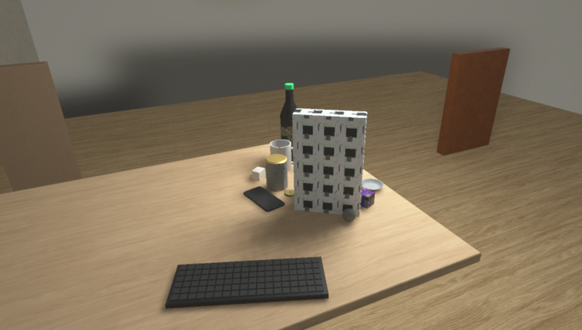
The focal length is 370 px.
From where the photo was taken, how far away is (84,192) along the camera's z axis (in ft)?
4.229

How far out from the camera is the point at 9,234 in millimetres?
1081

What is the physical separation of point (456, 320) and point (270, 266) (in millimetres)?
1421

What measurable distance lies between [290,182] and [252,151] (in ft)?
1.049

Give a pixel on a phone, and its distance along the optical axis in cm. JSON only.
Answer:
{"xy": [263, 199], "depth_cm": 121.0}

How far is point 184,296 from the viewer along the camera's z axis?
82.6cm

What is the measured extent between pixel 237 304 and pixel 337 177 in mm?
450

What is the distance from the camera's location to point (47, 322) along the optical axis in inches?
31.15

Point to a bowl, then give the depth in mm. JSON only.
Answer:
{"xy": [372, 184], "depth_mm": 1289}

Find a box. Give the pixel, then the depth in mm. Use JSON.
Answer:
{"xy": [328, 159], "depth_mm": 1062}

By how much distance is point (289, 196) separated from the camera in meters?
1.232

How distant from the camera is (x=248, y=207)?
1.183 meters

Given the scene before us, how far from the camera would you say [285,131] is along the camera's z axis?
1416 mm

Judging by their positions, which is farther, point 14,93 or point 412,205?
point 14,93

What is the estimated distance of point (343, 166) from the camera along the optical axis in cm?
106.0

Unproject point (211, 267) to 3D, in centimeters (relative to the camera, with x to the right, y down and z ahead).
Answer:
(-19.3, 24.9, 90.9)

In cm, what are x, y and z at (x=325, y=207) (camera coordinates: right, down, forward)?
(10.5, 12.8, 113.2)

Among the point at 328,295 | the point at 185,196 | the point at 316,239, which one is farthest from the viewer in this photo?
the point at 185,196

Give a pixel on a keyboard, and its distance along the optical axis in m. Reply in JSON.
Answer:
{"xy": [248, 282], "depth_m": 0.864}

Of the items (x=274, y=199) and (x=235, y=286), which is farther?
(x=274, y=199)

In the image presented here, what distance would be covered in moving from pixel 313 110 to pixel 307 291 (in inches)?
19.20
